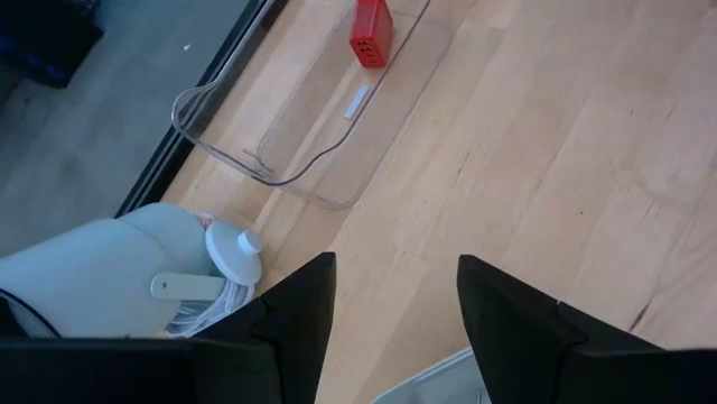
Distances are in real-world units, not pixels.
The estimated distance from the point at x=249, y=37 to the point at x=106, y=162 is seventy-one inches.
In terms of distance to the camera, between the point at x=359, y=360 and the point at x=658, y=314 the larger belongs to the point at x=359, y=360.
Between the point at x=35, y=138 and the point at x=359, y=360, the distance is one hundred eight inches.
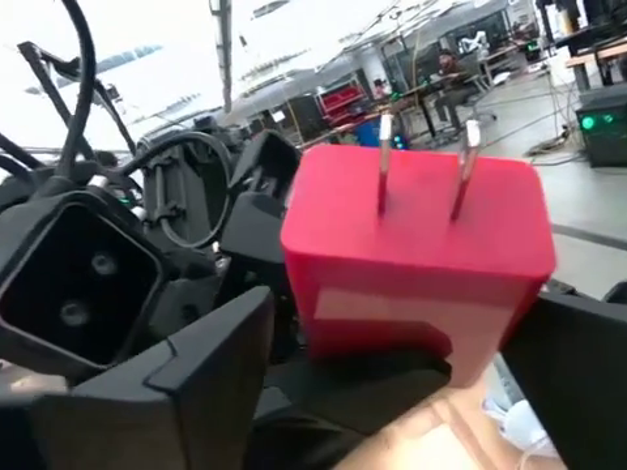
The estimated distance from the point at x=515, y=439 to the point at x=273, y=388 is fifteen inches.
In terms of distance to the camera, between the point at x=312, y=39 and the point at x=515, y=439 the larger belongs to the point at x=312, y=39.
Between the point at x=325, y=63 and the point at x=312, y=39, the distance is eleven inches.
